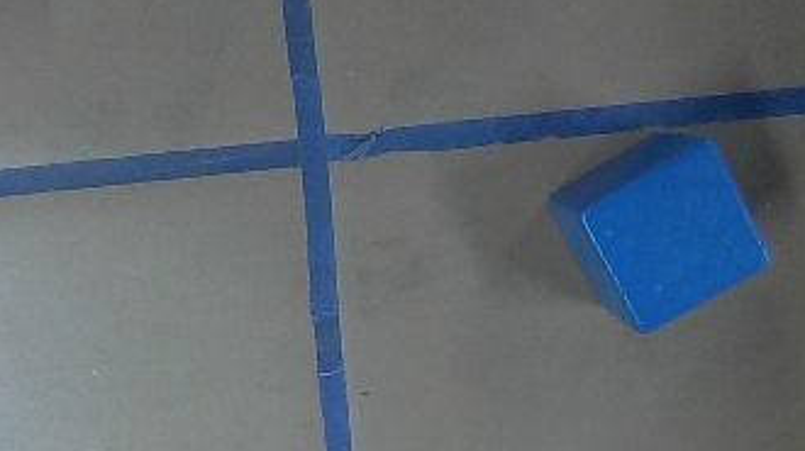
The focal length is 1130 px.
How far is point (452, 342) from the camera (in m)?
0.43
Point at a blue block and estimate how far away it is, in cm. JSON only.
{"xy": [664, 237], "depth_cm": 37.2}
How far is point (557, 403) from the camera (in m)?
0.44
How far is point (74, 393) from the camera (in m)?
0.44
